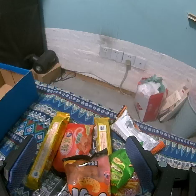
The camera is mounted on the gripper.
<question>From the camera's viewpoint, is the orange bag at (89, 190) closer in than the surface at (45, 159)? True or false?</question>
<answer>True</answer>
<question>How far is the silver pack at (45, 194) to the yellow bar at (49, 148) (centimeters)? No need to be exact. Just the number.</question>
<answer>11</answer>
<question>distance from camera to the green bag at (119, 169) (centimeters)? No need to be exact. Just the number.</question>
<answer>22</answer>
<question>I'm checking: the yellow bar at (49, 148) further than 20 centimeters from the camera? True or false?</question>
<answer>True</answer>
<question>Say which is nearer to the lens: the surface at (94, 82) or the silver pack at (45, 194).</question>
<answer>silver pack at (45, 194)</answer>
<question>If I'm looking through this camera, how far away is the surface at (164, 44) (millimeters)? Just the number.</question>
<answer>672</answer>
